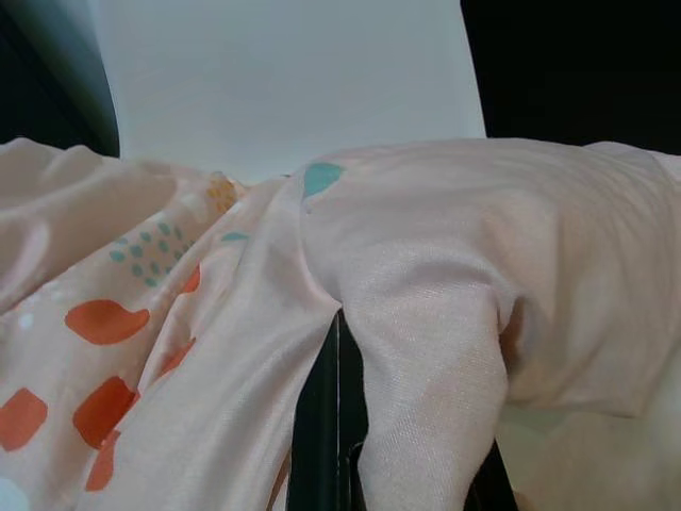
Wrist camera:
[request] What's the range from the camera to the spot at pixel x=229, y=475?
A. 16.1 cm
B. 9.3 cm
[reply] B. 9.3 cm
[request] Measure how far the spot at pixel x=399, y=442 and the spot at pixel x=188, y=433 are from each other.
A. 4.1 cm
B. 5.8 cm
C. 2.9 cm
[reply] B. 5.8 cm
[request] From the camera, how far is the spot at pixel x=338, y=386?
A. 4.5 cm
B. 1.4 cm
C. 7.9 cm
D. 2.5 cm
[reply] C. 7.9 cm
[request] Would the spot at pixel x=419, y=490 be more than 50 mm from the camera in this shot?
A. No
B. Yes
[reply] B. Yes
